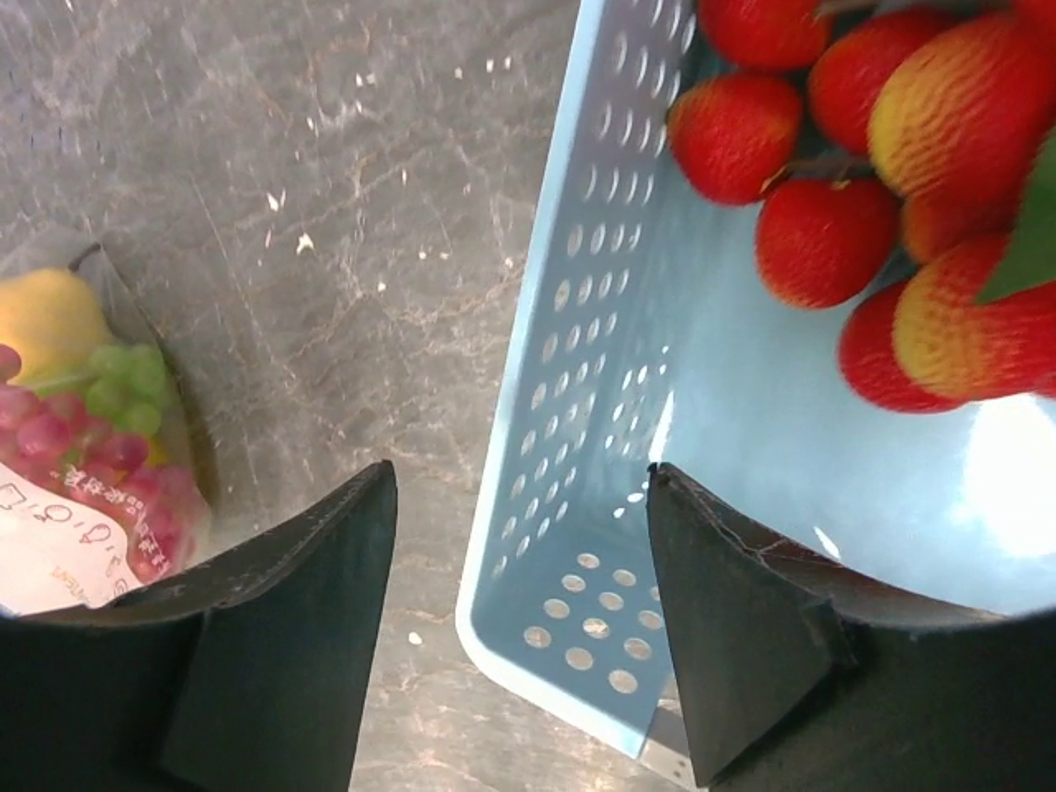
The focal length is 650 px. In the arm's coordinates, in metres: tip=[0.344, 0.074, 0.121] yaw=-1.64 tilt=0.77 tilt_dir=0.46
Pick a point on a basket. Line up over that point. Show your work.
Basket: at (558, 601)
Going straight down, the gripper lands at: (641, 382)
Error right in the image ≈ -0.011 m
Error up in the image ≈ -0.067 m
Image right, in the arm's axes = (cos(yaw), sin(yaw)) = (cos(-1.64), sin(-1.64)) = (-0.069, -0.998)
Image up, in the arm's axes = (-sin(yaw), cos(yaw)) = (0.998, -0.069)
Move = error right · image right + error up · image up = -0.011 · (-0.069, -0.998) + (-0.067) · (0.998, -0.069) = (-0.066, 0.016) m
New position = tip + move = (0.344, 0.074) + (-0.066, 0.016) = (0.278, 0.090) m
Length of the move = √((-0.066)² + 0.016²) = 0.068 m
Lined up already (within 0.02 m)? 0.068 ≥ 0.02, so no
